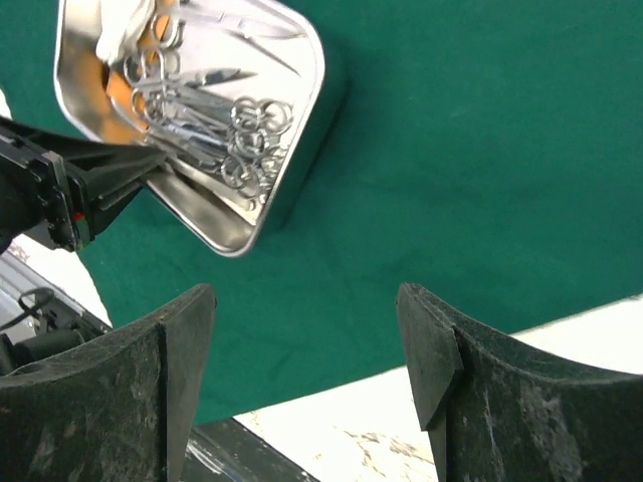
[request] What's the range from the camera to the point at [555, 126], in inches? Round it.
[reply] Around 8 in
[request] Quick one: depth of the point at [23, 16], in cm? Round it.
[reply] Around 42 cm
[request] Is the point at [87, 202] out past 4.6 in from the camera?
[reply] Yes
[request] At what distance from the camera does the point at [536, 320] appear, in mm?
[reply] Around 230 mm
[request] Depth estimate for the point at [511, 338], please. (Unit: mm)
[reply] Around 92 mm
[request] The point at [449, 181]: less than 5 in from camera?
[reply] No
